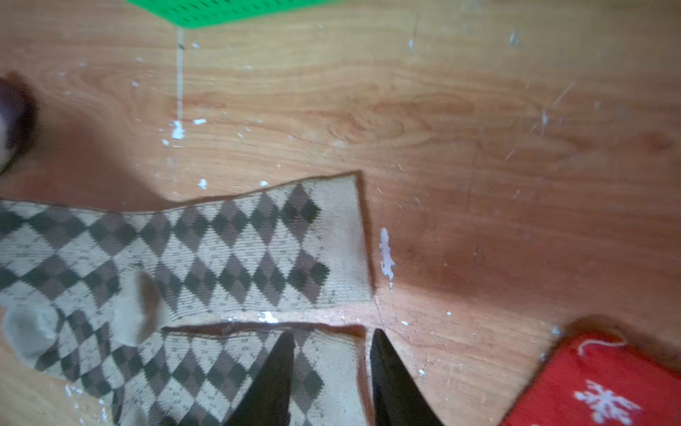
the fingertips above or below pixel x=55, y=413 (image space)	above
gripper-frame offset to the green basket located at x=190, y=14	left 9.2 cm / up 12.3 cm / forward 12.2 cm
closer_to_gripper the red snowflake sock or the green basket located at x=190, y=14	the red snowflake sock
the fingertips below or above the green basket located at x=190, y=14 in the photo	below
